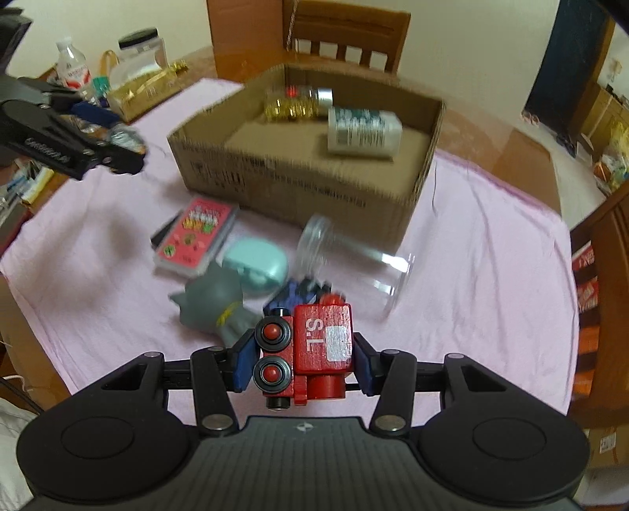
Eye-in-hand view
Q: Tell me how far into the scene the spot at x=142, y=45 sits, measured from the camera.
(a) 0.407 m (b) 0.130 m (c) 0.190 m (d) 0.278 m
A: a
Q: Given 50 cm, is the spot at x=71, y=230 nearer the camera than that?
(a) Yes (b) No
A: a
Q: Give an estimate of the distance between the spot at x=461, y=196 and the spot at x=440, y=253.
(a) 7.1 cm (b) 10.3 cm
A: b
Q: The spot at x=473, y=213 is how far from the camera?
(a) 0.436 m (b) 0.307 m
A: b
